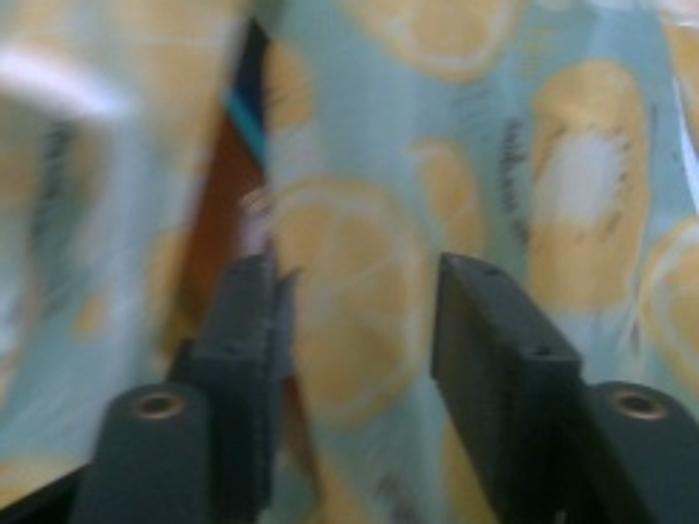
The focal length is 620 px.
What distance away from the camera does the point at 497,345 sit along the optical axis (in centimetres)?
8.3

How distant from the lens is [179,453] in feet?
0.20

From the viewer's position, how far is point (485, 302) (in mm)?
91

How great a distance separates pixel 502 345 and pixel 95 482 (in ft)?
0.17

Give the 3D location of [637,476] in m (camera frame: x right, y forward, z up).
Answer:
(0.027, 0.060, -0.020)

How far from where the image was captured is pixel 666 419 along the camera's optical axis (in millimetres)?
69

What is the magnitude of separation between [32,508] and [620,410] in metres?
0.06

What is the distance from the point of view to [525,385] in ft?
0.25

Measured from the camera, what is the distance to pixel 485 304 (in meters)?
0.09

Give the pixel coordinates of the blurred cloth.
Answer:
[368, 304]

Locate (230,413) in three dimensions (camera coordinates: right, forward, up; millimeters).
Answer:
(-14, 73, -18)

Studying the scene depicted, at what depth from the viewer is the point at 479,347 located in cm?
8.9

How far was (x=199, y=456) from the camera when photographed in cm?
5.9
